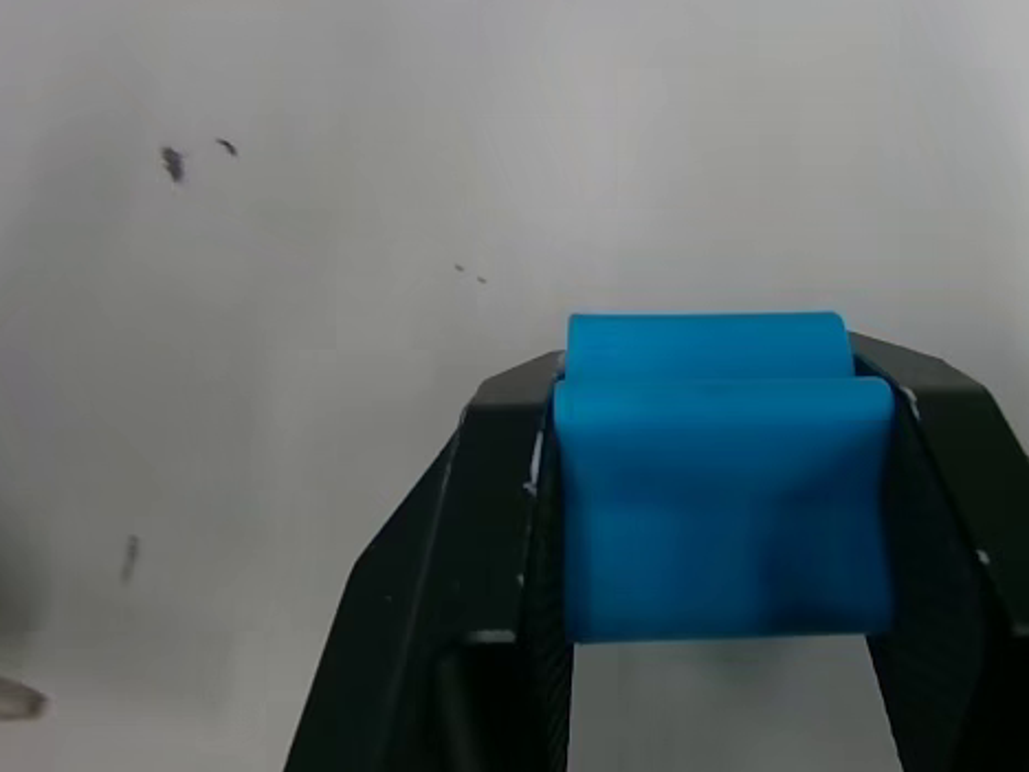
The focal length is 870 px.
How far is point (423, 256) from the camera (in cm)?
12.9
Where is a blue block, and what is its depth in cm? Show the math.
Pixel: (728, 476)
Edge pixels: (722, 316), (726, 637)
Size in the image = √((726 - 722)² + (637 - 316)²) = 321 px
Physical size ≈ 3.0 cm
Depth = focal length × physical size / size in the image = 870 × 3.0 / 321 = 8.1 cm
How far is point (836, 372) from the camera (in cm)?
8.2
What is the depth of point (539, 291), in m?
0.123
